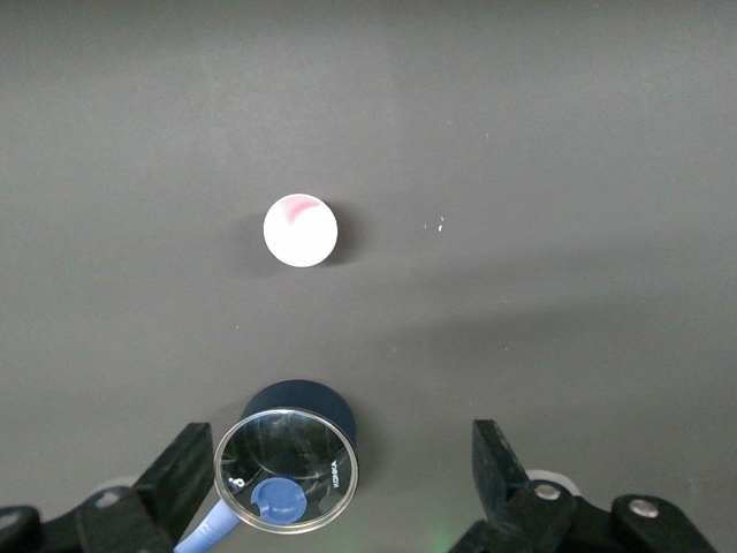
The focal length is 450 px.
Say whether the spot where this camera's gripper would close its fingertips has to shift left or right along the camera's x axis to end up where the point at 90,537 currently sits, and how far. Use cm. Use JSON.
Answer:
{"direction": "left", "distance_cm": 4.8}

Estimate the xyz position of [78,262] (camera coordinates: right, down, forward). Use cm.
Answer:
(-36.3, -2.4, 54.7)

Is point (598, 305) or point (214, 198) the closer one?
point (214, 198)

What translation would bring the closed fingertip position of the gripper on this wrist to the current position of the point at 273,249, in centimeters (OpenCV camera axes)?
(-9.2, -9.5, 29.9)

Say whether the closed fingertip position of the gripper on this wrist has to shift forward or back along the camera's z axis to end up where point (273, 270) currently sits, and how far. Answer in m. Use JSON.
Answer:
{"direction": "forward", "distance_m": 0.389}

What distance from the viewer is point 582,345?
0.582m

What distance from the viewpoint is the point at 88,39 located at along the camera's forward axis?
0.488 meters

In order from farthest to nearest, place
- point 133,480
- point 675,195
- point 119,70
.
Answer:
1. point 133,480
2. point 675,195
3. point 119,70

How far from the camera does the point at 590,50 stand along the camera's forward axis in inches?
19.53

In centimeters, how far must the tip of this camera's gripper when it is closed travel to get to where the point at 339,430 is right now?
36.0

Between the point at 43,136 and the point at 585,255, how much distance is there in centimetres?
66.1

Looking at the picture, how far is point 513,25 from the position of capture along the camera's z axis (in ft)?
1.605

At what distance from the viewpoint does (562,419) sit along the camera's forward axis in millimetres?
608

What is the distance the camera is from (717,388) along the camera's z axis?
60.0 cm

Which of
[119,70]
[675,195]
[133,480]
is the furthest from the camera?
[133,480]

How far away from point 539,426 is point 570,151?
0.364 m

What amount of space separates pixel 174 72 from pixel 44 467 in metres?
0.560

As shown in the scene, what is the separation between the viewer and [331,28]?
48.8cm

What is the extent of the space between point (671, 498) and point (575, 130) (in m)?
0.542

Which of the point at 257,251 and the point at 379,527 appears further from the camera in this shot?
the point at 379,527

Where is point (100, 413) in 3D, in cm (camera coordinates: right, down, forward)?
(-36.7, 17.8, 59.7)

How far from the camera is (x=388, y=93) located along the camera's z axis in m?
0.505

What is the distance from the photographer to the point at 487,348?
0.582 m

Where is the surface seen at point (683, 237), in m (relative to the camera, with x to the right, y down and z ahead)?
(0.387, -0.054, 0.549)

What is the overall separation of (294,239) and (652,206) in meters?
0.432

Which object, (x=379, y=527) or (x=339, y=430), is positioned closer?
(x=339, y=430)

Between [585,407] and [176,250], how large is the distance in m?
0.573
